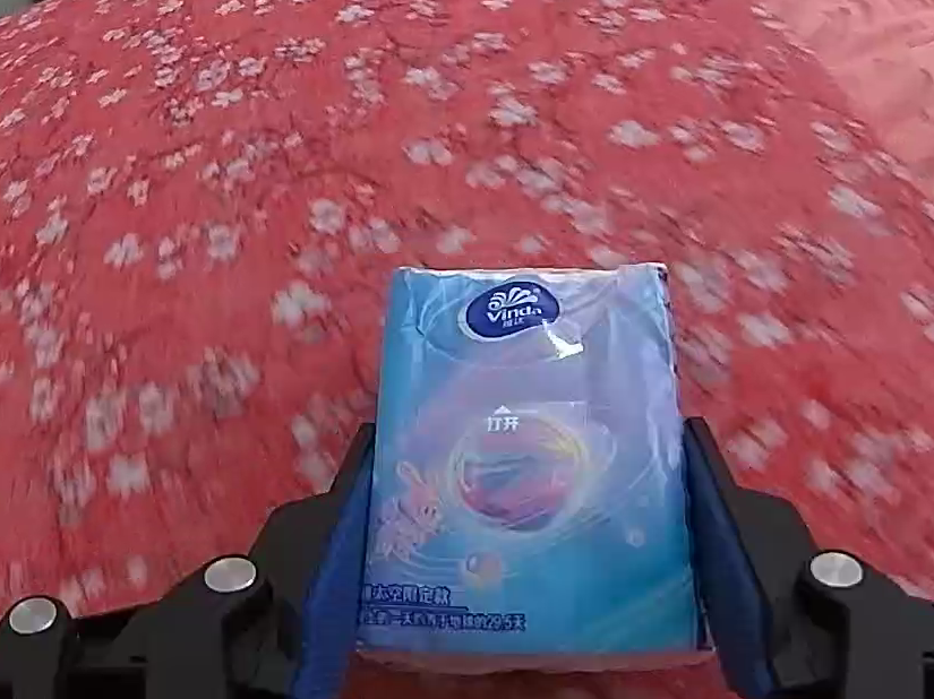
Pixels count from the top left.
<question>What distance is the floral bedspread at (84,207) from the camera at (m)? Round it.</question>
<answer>0.18m</answer>
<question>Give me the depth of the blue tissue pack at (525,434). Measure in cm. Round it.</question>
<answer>10cm</answer>
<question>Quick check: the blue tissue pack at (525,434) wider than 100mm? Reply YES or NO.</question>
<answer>NO</answer>
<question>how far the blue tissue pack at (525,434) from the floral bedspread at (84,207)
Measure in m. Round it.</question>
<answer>0.17m</answer>
